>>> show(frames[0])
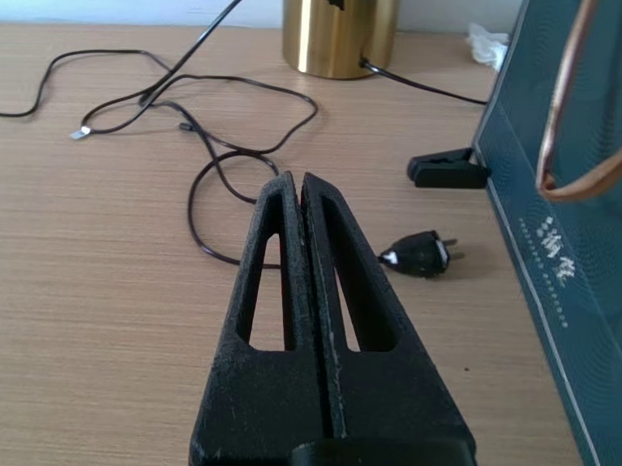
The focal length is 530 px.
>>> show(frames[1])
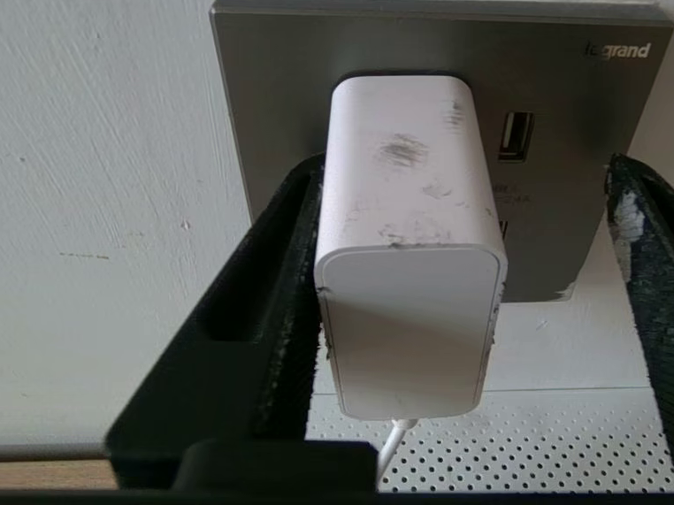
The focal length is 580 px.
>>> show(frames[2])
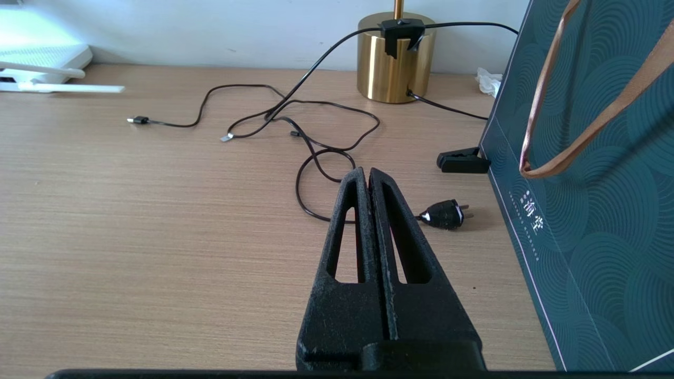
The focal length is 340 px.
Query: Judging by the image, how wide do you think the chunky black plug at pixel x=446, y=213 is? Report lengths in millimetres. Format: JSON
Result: {"result_mm": 33}
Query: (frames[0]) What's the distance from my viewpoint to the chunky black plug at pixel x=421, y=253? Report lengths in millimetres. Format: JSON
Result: {"result_mm": 358}
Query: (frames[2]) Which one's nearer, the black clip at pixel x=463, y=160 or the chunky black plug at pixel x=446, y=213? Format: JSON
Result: {"result": "chunky black plug"}
